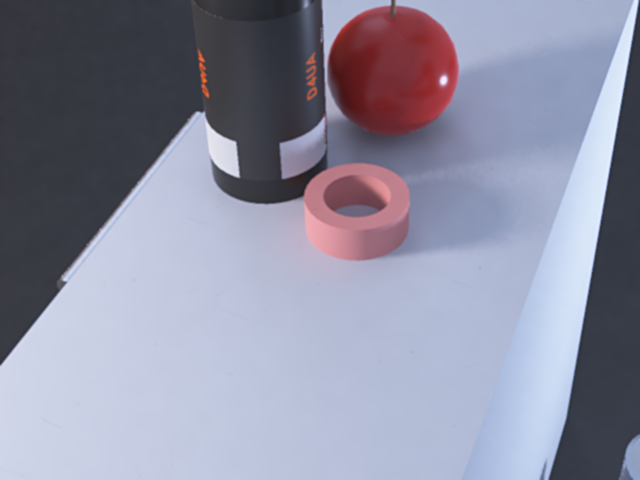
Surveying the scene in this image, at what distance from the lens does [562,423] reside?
38.41 inches

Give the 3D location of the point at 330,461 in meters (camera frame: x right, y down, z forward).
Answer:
(0.004, 0.087, 0.441)

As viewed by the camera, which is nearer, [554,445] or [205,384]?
[205,384]

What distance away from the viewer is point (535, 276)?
519 millimetres

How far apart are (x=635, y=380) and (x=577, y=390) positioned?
0.056m

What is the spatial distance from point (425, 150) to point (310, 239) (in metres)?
0.092

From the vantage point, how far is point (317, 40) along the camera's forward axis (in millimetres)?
520

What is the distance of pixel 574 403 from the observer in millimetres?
1020

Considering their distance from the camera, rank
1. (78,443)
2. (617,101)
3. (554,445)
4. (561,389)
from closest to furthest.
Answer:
(78,443), (617,101), (561,389), (554,445)

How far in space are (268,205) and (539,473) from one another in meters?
0.388

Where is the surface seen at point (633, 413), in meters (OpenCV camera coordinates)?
(0.280, 0.155, 1.009)

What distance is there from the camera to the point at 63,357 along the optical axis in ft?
1.600

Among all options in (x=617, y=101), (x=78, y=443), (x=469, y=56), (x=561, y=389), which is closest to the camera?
(x=78, y=443)

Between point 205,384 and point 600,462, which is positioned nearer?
point 205,384

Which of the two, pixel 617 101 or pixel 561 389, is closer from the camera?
pixel 617 101

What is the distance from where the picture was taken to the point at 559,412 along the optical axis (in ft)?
2.965

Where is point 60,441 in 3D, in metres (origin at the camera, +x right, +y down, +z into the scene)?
(-0.104, 0.081, 0.453)

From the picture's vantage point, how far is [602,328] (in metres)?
1.089

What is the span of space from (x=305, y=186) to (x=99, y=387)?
0.497 feet

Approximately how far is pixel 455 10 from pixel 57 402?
36.5cm

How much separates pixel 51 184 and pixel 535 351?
814 millimetres

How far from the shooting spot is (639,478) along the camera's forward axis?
81.0 cm

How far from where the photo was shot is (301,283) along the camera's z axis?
518mm
